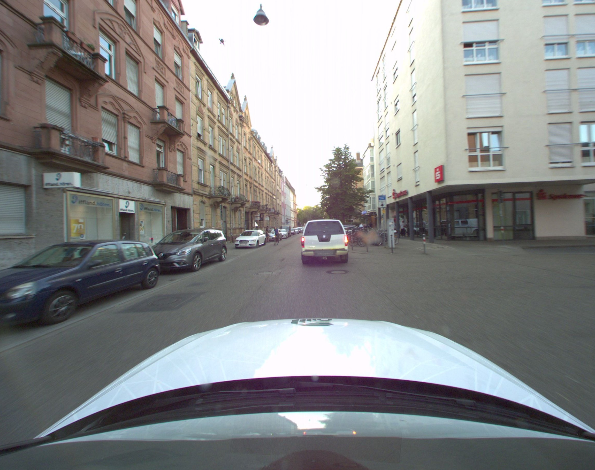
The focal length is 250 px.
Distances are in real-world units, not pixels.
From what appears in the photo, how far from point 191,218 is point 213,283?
1300cm

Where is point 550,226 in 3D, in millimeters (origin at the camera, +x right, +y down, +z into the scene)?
(15276, -512, 14420)

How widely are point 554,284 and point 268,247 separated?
1714 cm

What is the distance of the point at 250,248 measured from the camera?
2037 cm

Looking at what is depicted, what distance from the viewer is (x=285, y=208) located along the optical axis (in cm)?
7387

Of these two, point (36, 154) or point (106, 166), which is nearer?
point (36, 154)

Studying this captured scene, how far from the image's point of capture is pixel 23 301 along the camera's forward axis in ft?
14.3

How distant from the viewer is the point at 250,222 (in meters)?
36.0

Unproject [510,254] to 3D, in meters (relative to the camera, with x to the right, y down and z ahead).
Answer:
(9.50, 0.86, 10.80)

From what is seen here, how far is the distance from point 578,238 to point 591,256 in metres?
7.03

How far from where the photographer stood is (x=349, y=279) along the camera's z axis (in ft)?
22.8

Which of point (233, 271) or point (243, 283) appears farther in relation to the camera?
point (233, 271)

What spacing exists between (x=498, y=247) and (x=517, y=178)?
359 cm

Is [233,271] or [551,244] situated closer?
[233,271]

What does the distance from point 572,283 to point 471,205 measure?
439 inches

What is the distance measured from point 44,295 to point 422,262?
10.4 m

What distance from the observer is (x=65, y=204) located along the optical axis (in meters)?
9.69

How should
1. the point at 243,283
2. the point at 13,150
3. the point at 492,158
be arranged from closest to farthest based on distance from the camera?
the point at 243,283, the point at 13,150, the point at 492,158

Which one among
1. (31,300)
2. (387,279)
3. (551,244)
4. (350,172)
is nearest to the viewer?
(31,300)

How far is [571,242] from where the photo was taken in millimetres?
13167

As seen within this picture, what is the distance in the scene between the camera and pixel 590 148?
12.0 meters

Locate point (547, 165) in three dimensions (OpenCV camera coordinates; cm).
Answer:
(1279, -353, 1212)

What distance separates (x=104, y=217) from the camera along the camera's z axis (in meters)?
11.9
